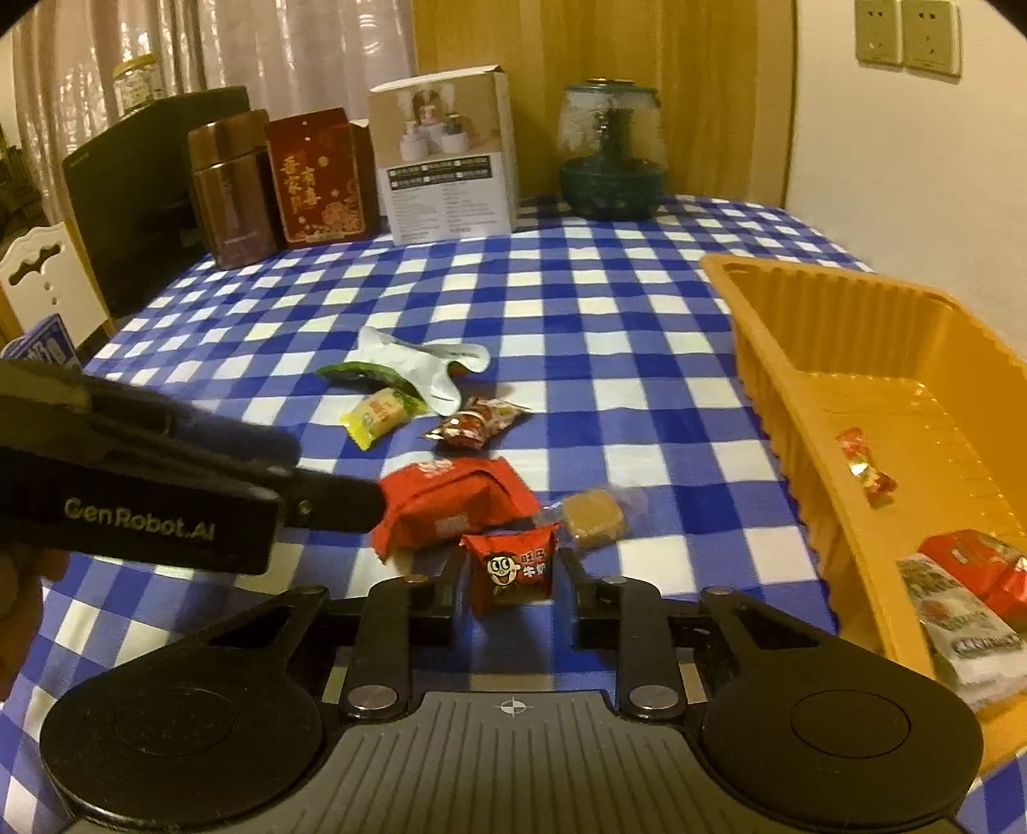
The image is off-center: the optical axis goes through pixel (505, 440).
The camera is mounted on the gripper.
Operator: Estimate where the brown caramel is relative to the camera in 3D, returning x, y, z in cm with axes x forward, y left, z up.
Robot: (18.8, -3.3, -2.7)
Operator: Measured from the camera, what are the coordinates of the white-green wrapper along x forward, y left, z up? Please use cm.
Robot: (26.2, 5.5, 4.5)
